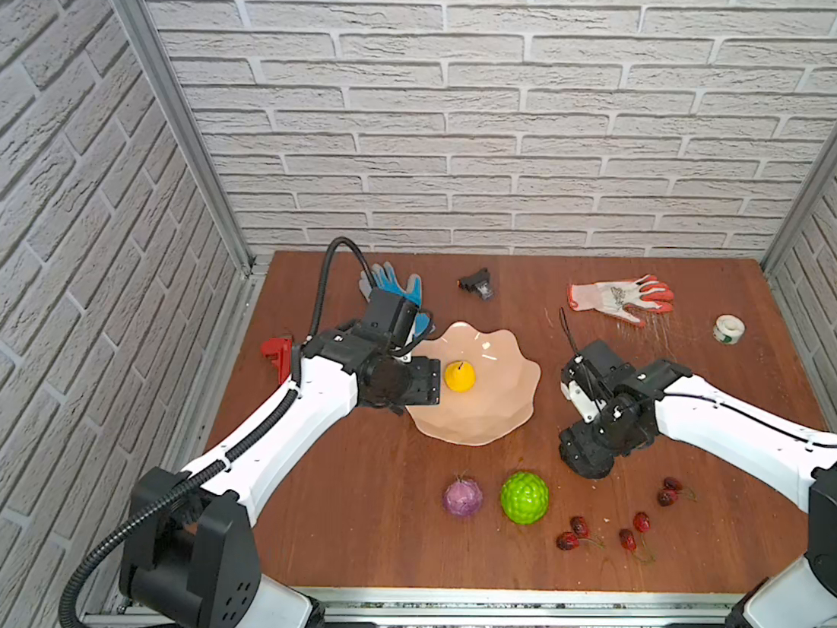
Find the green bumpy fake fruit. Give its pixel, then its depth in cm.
(524, 496), 83.2 cm
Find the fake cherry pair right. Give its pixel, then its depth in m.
(670, 487), 0.896 m
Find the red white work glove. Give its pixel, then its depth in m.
(615, 299), 1.179 m
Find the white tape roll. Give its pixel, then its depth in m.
(727, 328), 1.110 m
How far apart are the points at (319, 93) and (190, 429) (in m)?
0.656
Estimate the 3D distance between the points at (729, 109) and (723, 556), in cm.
77.4
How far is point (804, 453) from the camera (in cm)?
49.4
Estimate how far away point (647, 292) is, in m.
1.182
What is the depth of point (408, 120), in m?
1.024
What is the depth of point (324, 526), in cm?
86.6
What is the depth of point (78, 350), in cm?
75.4
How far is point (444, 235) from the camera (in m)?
1.232
